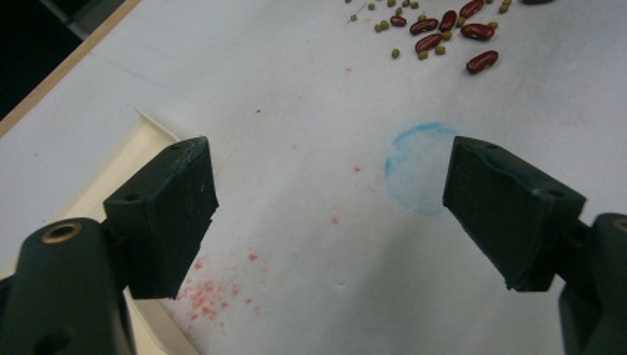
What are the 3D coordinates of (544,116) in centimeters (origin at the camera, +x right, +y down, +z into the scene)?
(10.5, -2.8, 14.5)

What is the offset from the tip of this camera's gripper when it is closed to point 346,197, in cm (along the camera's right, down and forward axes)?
(1.2, 1.4, 5.3)

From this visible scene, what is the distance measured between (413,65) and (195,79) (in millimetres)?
169

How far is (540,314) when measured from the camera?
112mm

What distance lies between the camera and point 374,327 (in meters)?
0.129

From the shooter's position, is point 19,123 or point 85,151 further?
point 19,123

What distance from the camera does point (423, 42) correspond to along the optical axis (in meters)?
0.186

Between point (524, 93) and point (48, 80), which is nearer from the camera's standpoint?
point (524, 93)

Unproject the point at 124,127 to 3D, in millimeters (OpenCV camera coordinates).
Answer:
(-153, -41, 259)

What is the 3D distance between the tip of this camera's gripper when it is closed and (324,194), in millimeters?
60

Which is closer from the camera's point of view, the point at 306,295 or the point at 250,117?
the point at 306,295

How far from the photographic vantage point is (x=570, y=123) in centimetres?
13.9

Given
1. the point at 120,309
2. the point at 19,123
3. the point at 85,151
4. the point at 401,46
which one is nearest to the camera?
the point at 120,309

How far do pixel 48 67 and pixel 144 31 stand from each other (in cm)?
149.2

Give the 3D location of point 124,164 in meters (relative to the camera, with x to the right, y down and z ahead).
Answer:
(-0.137, -0.009, 0.232)

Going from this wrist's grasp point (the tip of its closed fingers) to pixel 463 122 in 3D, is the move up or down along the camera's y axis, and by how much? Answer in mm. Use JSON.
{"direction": "up", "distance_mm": 23}

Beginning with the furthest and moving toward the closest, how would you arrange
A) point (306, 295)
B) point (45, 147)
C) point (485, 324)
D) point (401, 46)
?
point (45, 147) > point (401, 46) > point (306, 295) > point (485, 324)

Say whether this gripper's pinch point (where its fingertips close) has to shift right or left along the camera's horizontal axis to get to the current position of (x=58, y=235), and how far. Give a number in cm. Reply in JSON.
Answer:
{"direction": "left", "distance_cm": 6.1}

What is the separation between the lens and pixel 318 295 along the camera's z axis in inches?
5.62

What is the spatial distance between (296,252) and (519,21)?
172 millimetres

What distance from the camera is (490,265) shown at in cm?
12.5

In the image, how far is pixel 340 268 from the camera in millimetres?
145

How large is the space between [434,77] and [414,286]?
11.2cm

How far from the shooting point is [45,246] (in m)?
0.067

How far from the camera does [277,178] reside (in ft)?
0.594

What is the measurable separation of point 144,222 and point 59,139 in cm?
28.9
